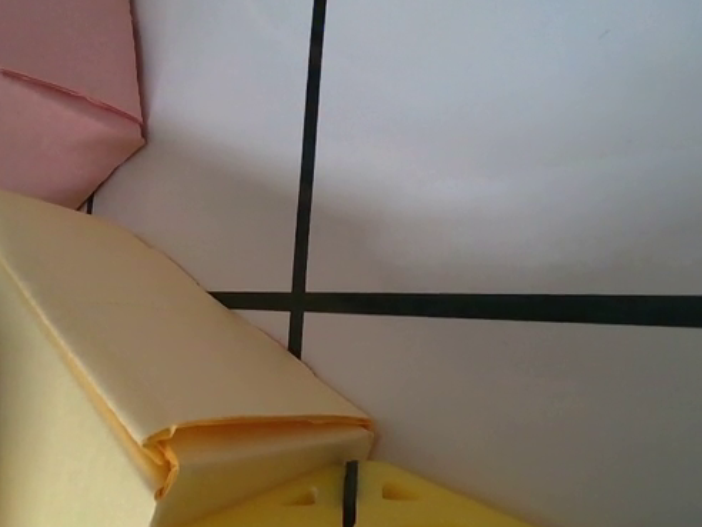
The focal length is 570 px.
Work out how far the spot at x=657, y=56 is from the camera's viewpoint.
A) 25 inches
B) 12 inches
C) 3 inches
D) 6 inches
C
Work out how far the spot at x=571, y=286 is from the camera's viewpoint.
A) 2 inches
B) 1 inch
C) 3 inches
C
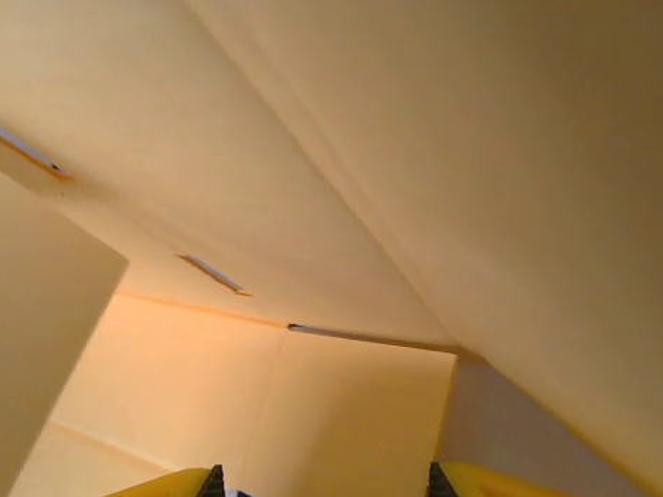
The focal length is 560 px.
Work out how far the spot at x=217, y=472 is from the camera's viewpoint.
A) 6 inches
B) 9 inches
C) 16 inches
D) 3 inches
D
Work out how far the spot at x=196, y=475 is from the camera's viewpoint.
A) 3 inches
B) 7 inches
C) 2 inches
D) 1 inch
A
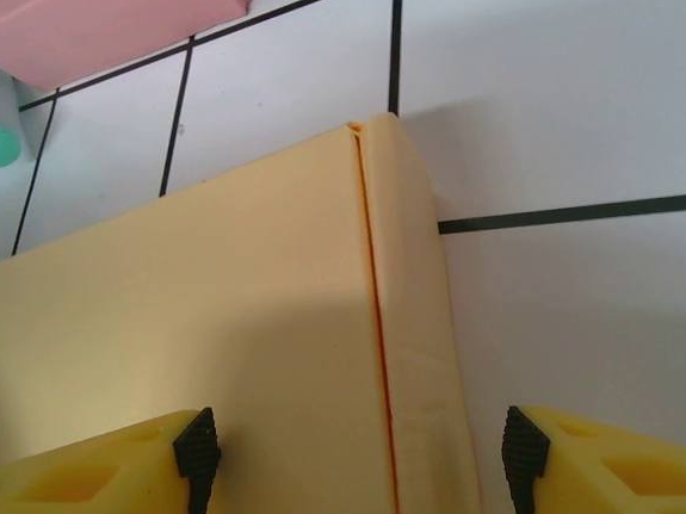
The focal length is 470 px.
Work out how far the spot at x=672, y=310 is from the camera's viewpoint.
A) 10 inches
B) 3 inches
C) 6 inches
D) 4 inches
D
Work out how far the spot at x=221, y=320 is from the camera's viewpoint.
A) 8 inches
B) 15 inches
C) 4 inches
C
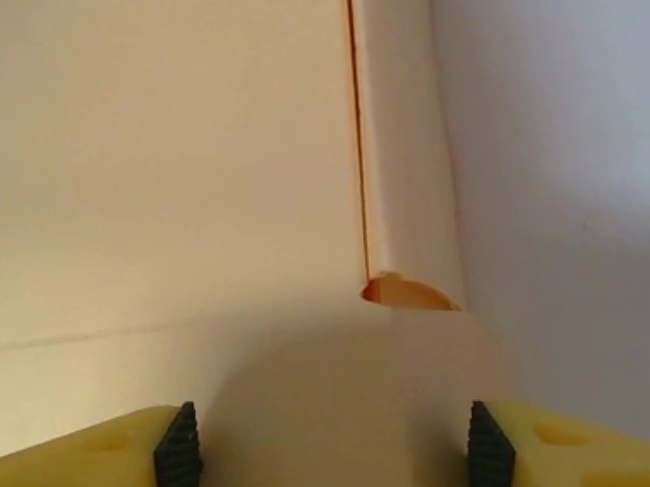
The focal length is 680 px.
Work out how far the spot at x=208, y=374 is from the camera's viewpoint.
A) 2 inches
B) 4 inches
B
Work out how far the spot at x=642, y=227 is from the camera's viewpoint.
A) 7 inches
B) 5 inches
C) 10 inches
B
